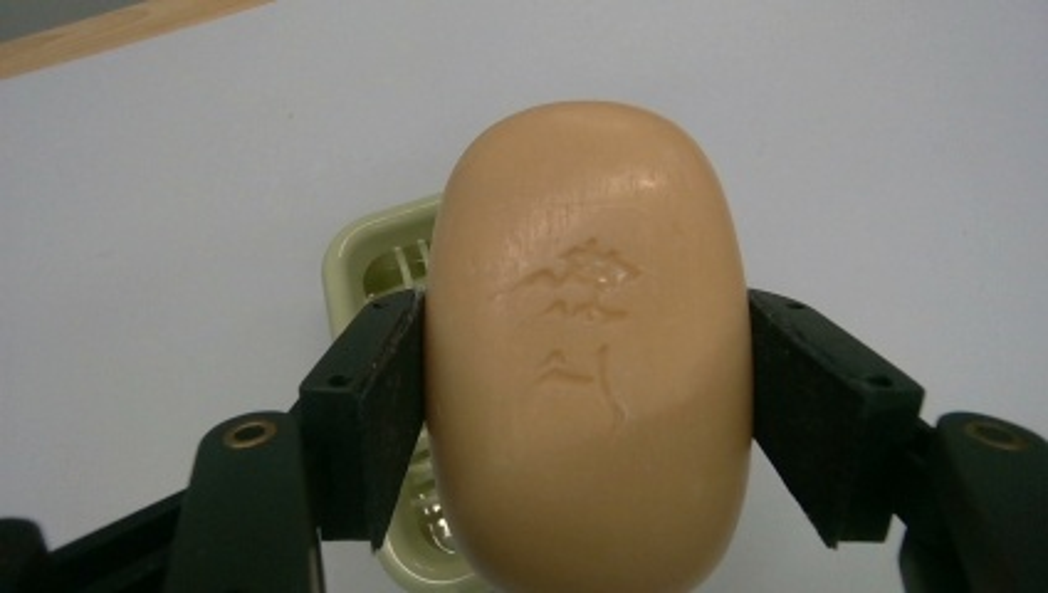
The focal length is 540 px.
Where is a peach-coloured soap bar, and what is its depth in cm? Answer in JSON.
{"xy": [587, 319], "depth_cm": 8.0}
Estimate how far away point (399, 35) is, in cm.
27.2
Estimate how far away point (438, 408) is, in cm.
8.5
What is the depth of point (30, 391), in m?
0.201
